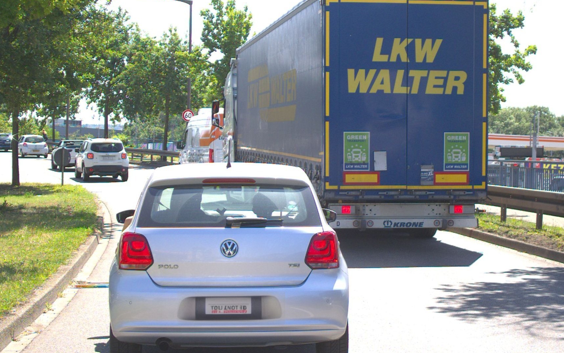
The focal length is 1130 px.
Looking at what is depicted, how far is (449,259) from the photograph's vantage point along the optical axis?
1648cm

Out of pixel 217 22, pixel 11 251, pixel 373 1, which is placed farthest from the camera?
pixel 217 22

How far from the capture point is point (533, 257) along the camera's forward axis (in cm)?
1672

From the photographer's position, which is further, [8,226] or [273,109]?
[273,109]

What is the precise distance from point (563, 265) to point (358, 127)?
3584 millimetres

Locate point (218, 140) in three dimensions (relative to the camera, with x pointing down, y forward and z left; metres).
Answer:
(-1.22, 38.91, 2.19)

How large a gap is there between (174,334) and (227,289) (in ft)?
1.45

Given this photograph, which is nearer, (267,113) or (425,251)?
(425,251)

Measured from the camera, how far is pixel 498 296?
12.1 metres

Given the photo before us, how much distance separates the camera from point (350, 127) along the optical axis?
16.8 m

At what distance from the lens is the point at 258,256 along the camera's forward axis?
7.33 meters

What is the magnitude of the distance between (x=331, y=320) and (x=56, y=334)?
3.32 m

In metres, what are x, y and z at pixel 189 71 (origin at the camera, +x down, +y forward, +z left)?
(-5.71, 61.82, 5.05)

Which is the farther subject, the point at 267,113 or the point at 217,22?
the point at 217,22

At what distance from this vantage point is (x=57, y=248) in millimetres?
15945

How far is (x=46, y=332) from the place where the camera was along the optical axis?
972 centimetres

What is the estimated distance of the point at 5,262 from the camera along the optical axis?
1413 cm

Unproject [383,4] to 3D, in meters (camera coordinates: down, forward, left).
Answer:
(-2.54, 16.85, -1.51)

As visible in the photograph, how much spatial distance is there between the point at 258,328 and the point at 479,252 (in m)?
10.5

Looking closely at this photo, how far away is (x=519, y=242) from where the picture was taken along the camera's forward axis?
58.9ft

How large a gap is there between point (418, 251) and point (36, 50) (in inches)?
432

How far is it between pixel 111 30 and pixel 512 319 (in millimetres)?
18491

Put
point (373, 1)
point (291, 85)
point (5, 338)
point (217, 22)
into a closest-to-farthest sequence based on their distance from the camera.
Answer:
1. point (5, 338)
2. point (373, 1)
3. point (291, 85)
4. point (217, 22)
